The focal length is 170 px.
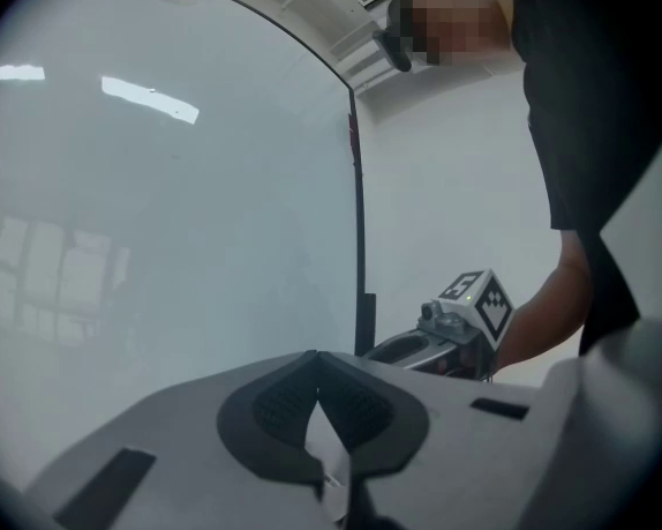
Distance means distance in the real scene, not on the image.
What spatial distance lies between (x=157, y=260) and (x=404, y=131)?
1.57 m

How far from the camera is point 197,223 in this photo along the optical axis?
33.7 centimetres

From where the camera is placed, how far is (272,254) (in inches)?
19.64

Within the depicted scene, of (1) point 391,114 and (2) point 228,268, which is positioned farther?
(1) point 391,114

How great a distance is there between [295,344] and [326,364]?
49.0 centimetres

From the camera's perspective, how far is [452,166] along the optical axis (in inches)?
33.25

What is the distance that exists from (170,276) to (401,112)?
1.77 m

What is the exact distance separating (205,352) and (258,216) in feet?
1.26

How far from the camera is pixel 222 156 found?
0.39 metres

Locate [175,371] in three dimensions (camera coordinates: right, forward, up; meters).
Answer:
(-0.332, 0.259, -0.234)

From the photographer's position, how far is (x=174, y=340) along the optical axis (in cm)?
27.3

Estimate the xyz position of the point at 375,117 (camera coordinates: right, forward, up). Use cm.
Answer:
(41.3, 125.5, 130.2)

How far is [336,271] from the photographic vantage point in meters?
0.72

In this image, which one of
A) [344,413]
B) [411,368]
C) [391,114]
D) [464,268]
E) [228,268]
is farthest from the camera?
[391,114]

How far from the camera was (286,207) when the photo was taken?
1.805 ft

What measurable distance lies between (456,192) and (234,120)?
107.9cm

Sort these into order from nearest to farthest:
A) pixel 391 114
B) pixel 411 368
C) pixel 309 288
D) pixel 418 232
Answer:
pixel 411 368, pixel 309 288, pixel 418 232, pixel 391 114

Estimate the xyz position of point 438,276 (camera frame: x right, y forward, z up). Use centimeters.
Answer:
(54.6, 81.3, -5.8)

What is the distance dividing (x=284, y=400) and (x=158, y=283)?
15.14 inches

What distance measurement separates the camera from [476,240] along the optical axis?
2.388 ft

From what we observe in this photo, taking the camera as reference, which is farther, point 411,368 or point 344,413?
point 411,368

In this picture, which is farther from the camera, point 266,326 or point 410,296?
point 410,296

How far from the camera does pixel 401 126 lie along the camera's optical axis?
109.0 cm
